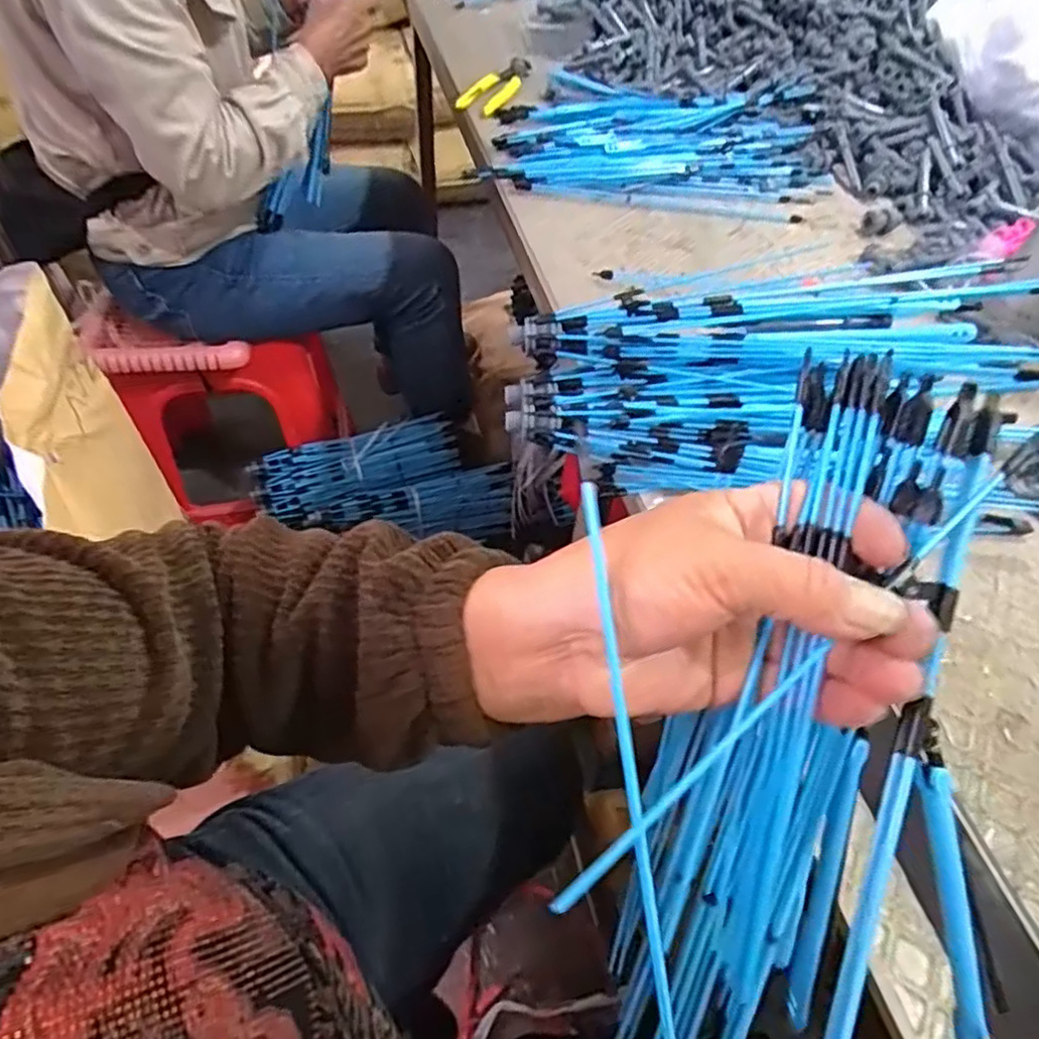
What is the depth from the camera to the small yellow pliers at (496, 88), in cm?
87.1
